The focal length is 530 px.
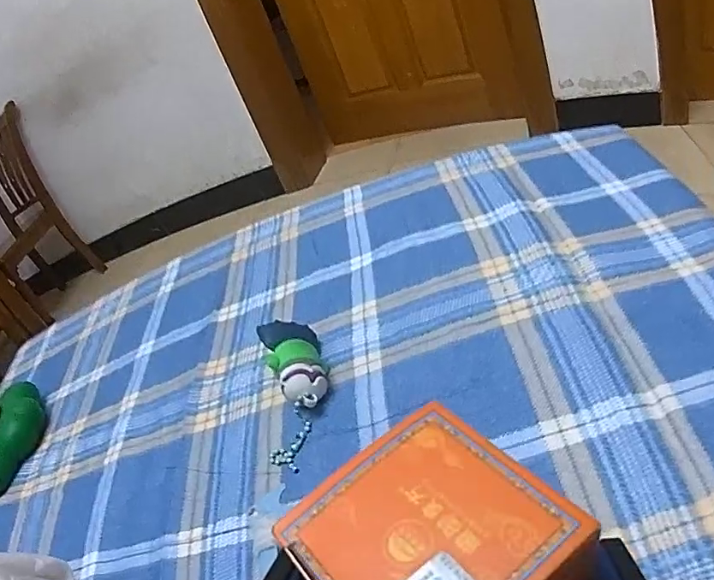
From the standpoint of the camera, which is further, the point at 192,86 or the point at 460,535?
the point at 192,86

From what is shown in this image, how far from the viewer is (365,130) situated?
2069mm

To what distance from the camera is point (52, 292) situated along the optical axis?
2402 mm

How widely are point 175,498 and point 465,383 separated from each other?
138 millimetres

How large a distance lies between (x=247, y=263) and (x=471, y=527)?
0.299 metres

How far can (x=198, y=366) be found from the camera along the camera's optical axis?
28.5 centimetres

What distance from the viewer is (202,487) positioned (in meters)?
0.214

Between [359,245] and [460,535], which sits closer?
[460,535]

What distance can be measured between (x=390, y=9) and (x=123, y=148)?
1117mm

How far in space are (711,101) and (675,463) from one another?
79.19 inches

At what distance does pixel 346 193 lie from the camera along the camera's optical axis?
0.384 m

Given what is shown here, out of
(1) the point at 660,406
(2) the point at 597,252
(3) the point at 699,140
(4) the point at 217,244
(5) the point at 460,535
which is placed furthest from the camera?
(3) the point at 699,140

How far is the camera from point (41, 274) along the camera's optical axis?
232.6 centimetres

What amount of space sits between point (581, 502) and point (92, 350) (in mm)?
358

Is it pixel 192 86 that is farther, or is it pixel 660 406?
pixel 192 86

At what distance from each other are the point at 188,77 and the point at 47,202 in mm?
834

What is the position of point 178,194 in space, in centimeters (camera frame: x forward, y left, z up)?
(205.0, 73.0, 41.3)

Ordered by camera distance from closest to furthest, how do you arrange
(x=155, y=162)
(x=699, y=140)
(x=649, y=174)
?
(x=649, y=174) < (x=699, y=140) < (x=155, y=162)

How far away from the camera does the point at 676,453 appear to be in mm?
141

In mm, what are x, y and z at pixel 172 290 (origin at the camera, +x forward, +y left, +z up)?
(378, 138, 5)

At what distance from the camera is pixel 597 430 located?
0.527 feet

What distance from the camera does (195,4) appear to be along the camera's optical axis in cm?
153.3

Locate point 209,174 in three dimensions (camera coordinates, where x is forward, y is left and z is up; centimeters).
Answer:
(197.8, 58.0, 46.6)
